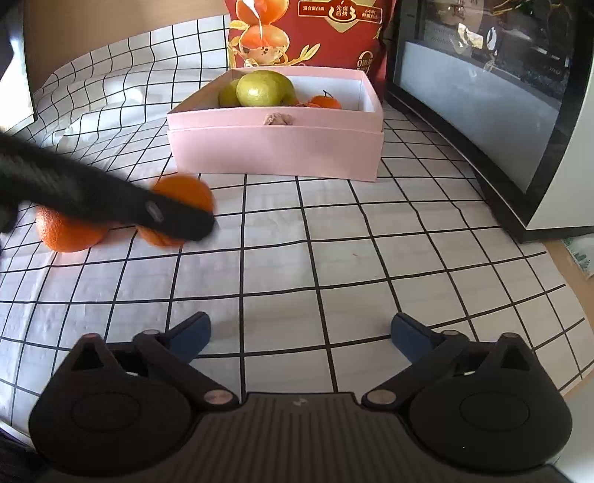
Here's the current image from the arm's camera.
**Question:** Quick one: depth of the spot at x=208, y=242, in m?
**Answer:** ~0.196 m

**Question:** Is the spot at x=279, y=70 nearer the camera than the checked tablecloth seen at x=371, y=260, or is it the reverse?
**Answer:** the checked tablecloth seen at x=371, y=260

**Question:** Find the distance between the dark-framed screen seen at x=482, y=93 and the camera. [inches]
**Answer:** ~7.9 in

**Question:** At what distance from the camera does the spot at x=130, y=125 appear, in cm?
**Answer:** ~37.5 cm

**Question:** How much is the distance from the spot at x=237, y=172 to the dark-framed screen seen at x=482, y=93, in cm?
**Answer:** ~26.3 cm

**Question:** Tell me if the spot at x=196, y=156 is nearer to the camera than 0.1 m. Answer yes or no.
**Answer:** no

